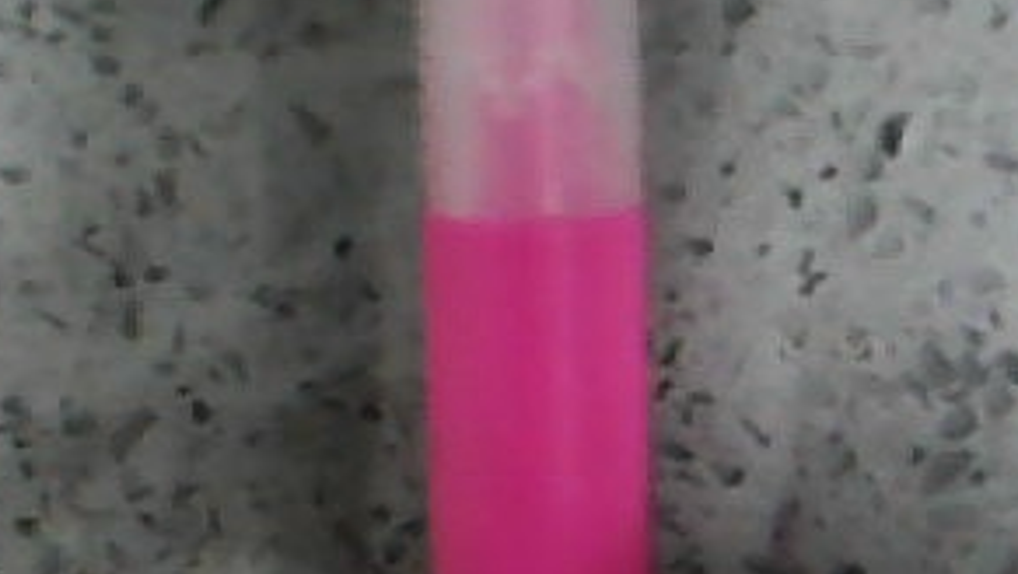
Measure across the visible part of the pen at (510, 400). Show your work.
Real size ≈ 1.5 cm
Edges: (427, 402), (647, 397)
Size in the image = √((647 − 427)² + (402 − 397)²) = 220 px
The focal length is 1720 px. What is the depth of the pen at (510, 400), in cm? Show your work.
Distance from the camera = focal length × real size ÷ size in the image = 1720 × 1.5 ÷ 220 = 11.7 cm
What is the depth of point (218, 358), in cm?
13.1
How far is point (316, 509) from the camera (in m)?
0.132
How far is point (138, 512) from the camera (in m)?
0.134
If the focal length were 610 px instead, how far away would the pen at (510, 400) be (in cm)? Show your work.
Distance from the camera = focal length × real size ÷ size in the image = 610 × 1.5 ÷ 220 = 4.2 cm
